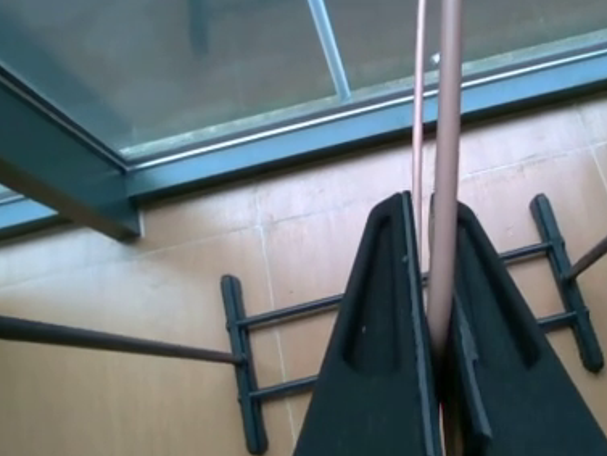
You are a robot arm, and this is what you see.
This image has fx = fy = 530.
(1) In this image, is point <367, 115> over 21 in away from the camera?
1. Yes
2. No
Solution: 1
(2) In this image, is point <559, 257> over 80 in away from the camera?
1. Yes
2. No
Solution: 2
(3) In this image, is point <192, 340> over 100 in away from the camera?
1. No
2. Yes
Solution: 1
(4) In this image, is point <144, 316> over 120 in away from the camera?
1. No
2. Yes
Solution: 1
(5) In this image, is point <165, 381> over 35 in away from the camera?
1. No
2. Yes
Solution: 2
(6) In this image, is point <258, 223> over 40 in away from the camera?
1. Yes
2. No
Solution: 1
